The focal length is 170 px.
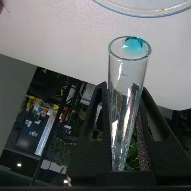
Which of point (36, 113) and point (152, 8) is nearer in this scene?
point (152, 8)

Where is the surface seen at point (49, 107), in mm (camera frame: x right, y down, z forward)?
(-584, 146, 2218)

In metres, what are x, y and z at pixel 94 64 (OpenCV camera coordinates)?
(-0.001, -0.062, 0.342)

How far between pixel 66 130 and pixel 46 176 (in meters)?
1.094

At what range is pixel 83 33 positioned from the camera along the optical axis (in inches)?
9.46

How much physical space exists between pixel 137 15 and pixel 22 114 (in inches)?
142.65

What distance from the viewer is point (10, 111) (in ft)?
2.707

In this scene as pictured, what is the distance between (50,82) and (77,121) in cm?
129.2

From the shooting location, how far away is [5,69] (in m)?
0.684

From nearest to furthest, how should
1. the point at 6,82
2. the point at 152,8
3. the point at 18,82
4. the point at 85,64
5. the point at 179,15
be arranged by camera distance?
1. the point at 152,8
2. the point at 179,15
3. the point at 85,64
4. the point at 6,82
5. the point at 18,82

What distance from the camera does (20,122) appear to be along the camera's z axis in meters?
3.498

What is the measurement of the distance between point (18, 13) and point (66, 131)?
2677 millimetres

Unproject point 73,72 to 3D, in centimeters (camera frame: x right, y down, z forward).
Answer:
(-5.5, -6.0, 44.9)

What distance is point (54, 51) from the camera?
14.00 inches

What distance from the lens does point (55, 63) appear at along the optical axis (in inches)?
16.99

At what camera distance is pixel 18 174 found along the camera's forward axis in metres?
3.423

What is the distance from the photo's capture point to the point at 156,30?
0.586 ft

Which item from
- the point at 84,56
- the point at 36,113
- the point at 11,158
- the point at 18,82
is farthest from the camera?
the point at 11,158

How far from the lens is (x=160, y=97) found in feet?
1.299

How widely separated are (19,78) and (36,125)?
288.8 cm

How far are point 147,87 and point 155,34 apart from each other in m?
0.188

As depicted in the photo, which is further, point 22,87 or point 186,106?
point 22,87

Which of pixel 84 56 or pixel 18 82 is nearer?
pixel 84 56
